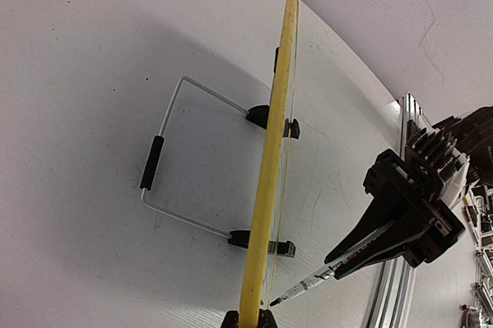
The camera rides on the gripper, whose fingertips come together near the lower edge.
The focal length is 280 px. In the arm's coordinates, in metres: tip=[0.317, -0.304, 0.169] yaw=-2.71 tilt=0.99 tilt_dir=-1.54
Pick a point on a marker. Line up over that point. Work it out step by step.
Marker: at (327, 272)
Where the gripper would land: (157, 303)
Error right in the picture: about 0.103 m
Error up in the picture: about 0.027 m
Picture right, in the arm's axes = (cos(yaw), sin(yaw)) = (cos(-2.71), sin(-2.71)) = (-0.908, -0.418)
Picture up, in the arm's axes = (-sin(yaw), cos(yaw)) = (0.418, -0.908)
Move = error right * picture right + error up * picture up = 0.103 * (-0.908, -0.418) + 0.027 * (0.418, -0.908) = (-0.082, -0.068) m
Target = tip + move = (0.317, -0.304) + (-0.082, -0.068) = (0.235, -0.372) m
Distance to move = sqrt((-0.082)^2 + (-0.068)^2) = 0.107 m
Lined up to begin with (within 0.02 m)? 0.107 >= 0.02, so no
